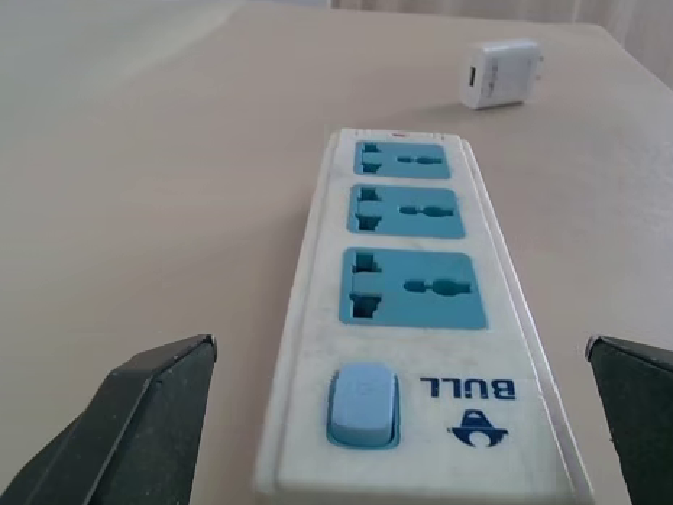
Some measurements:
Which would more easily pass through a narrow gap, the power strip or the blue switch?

the blue switch

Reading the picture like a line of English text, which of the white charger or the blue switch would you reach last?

the white charger

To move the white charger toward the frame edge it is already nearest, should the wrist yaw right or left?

left

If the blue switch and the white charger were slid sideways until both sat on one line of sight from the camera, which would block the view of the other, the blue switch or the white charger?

the blue switch

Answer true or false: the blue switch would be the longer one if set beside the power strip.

false

